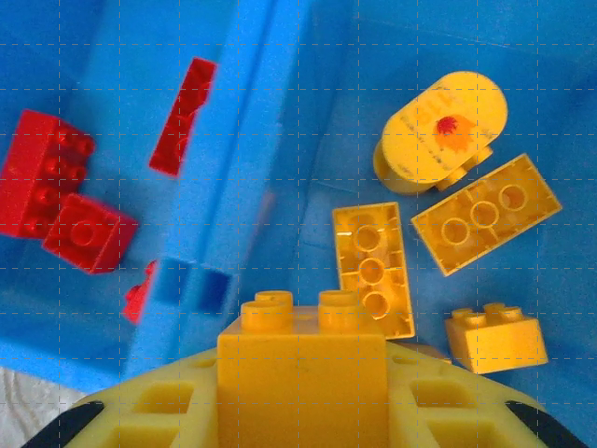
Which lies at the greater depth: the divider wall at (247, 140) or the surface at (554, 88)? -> surface at (554, 88)
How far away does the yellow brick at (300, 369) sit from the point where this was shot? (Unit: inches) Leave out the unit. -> 2.5
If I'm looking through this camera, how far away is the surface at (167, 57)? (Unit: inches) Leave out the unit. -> 8.5
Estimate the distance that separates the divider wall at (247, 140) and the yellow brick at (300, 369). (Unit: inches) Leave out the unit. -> 2.4
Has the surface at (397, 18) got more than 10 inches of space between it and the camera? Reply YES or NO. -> NO
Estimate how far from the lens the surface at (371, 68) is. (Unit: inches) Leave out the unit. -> 8.2
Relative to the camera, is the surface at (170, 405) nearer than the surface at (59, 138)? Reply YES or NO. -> YES
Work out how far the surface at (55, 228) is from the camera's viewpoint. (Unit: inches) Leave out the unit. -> 7.3
